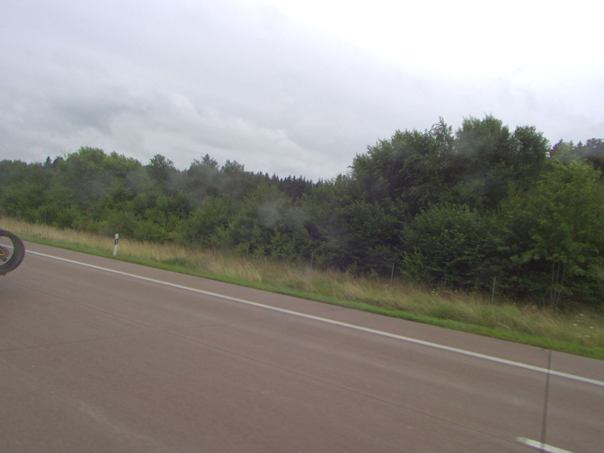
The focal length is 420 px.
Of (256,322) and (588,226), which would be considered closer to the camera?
(256,322)

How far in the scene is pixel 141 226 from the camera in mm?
37583

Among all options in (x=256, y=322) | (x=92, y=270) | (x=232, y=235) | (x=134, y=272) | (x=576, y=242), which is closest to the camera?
(x=256, y=322)

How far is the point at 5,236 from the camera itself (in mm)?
6589

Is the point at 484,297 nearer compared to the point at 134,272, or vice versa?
the point at 134,272

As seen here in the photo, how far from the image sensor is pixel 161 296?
31.5 ft

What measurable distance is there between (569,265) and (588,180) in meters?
7.95

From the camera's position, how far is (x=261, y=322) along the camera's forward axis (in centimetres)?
811

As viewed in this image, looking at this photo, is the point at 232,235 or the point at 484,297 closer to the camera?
the point at 484,297

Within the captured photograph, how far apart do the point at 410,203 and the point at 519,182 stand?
7143 millimetres

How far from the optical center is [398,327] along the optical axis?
9.70 m

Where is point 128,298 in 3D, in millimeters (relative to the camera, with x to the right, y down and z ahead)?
(-3632, 1449, 8737)

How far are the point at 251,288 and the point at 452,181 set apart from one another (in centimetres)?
2096

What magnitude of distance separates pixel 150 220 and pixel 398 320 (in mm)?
34761

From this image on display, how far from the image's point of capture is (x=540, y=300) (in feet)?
69.5

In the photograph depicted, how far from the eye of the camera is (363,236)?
27.7m

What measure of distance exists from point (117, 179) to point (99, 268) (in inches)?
1444

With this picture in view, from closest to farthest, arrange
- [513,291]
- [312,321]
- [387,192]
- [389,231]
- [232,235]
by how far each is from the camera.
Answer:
1. [312,321]
2. [513,291]
3. [389,231]
4. [387,192]
5. [232,235]

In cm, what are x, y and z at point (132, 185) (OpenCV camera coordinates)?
(-2095, -483, 5237)

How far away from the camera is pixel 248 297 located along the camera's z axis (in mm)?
11563

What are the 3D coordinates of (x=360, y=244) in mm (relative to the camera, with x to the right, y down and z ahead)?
(3779, 1136, 27198)

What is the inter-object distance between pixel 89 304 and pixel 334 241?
2111 cm

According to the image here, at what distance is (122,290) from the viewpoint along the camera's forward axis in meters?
9.72
